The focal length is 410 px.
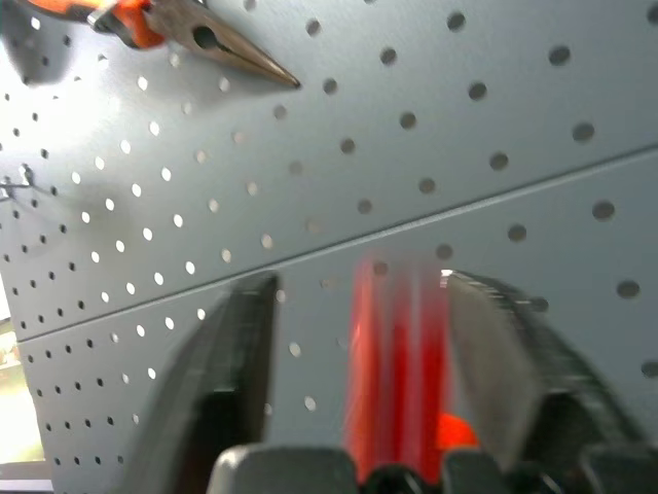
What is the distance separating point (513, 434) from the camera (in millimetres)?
68

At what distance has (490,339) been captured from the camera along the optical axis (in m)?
0.08

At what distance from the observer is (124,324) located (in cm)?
24.9

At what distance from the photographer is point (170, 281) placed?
0.23 m

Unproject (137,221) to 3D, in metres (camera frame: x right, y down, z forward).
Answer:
(-0.112, -0.017, 0.240)

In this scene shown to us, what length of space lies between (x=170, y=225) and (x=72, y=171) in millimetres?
90

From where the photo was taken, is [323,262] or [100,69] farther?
[100,69]

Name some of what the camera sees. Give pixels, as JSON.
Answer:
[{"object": "red-handled screwdriver", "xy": [396, 380]}, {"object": "pliers", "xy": [176, 27]}]

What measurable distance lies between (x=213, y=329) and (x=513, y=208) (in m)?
0.13

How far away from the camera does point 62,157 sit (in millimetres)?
263

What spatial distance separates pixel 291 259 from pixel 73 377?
191mm

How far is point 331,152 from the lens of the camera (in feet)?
0.61

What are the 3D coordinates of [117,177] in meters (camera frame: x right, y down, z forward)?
(-0.126, -0.044, 0.243)

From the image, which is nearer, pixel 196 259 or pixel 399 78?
pixel 399 78

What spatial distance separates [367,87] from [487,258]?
0.09m

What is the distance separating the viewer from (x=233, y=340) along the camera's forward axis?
0.07m

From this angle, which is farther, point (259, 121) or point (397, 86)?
point (259, 121)

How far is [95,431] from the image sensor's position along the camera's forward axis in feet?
0.88
